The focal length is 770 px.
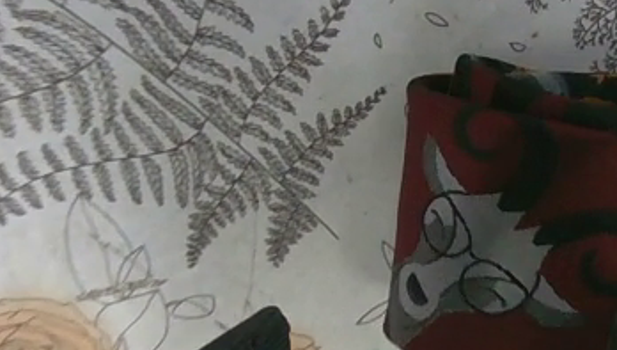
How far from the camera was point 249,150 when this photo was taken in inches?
7.20

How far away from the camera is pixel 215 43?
178 millimetres

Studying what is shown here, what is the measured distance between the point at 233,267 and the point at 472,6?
0.275 ft

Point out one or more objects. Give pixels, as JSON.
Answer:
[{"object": "tie", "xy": [584, 226]}]

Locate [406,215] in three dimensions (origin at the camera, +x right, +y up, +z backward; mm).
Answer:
(20, -8, -153)

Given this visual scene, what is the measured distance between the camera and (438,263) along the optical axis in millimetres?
146

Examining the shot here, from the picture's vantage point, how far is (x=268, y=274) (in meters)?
0.188

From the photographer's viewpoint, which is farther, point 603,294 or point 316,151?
point 316,151

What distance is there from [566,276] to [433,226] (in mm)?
27

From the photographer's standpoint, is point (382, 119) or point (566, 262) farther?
point (382, 119)

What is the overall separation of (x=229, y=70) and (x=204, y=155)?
0.020m

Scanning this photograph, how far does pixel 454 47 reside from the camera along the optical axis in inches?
7.19

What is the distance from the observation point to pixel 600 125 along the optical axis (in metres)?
0.134

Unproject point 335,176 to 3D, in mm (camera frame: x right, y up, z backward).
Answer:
(7, -1, -185)

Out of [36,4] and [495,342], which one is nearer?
[495,342]

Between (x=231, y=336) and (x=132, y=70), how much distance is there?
73mm

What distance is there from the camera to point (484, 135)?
5.39 inches

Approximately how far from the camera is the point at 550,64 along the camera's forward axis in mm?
185
